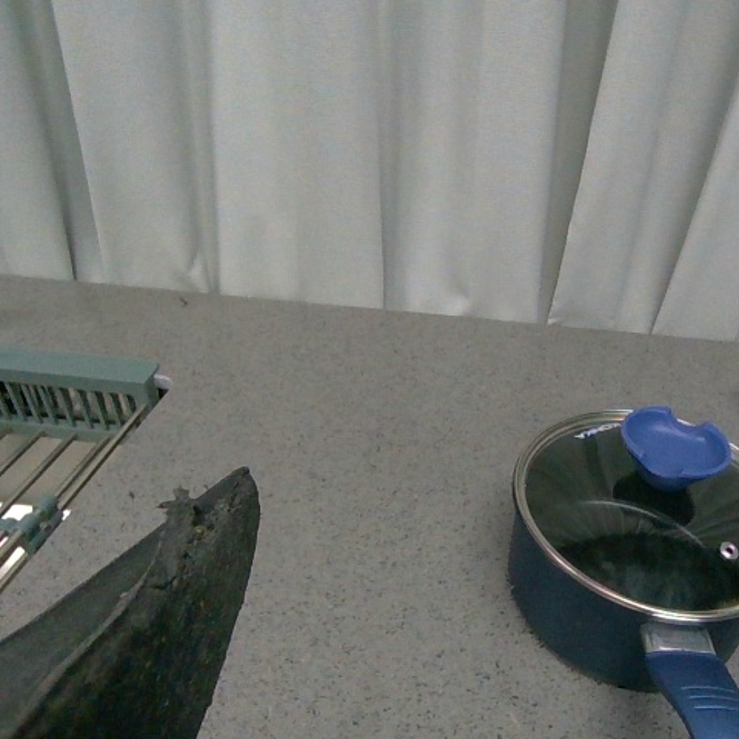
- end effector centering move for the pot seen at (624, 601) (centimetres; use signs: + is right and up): [7.8, -19.0]
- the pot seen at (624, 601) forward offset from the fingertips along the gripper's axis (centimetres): 13.7
